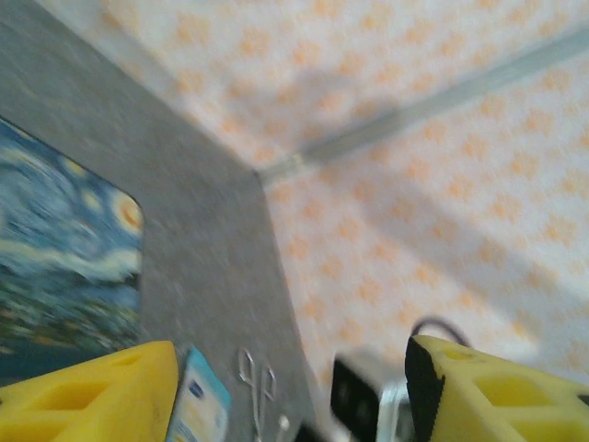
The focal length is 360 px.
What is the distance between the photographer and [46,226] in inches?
8.40

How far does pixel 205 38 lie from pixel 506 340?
28.07 inches

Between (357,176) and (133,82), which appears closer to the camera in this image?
(133,82)

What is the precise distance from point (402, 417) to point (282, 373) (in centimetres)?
46.4

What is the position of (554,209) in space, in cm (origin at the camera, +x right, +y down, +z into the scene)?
(49.3, -2.3, 66.7)

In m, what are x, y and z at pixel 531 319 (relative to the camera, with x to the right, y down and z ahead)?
(0.431, 0.173, 0.640)

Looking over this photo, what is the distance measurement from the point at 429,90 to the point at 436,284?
409mm

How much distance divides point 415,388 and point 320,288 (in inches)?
28.32

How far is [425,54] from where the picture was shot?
669 mm

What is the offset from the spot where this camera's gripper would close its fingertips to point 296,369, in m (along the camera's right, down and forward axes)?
(0.011, 0.239, 0.575)

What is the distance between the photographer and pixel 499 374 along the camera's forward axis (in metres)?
0.070

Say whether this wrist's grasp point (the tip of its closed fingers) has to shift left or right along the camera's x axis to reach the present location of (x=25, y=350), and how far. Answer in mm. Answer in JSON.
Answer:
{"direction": "left", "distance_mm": 135}

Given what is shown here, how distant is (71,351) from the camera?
0.202 m

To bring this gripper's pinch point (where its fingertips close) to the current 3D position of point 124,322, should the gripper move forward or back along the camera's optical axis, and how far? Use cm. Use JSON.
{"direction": "forward", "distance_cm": 15.0}

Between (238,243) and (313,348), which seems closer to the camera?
(238,243)

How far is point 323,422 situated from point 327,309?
0.217 m

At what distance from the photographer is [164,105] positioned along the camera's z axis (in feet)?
1.833

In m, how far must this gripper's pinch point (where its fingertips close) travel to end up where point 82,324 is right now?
0.175

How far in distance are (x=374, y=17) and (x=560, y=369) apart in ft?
2.166

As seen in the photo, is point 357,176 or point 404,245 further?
point 357,176

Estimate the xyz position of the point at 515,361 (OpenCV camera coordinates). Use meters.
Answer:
(0.399, 0.247, 0.634)

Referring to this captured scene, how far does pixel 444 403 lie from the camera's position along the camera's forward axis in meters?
0.069

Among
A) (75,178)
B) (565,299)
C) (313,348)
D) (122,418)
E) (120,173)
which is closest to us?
(122,418)

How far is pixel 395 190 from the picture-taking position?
0.789 metres

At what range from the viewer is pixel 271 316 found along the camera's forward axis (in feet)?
2.138

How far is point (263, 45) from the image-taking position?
22.14 inches

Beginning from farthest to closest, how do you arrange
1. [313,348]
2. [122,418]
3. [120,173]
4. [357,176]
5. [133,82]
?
1. [357,176]
2. [313,348]
3. [133,82]
4. [120,173]
5. [122,418]
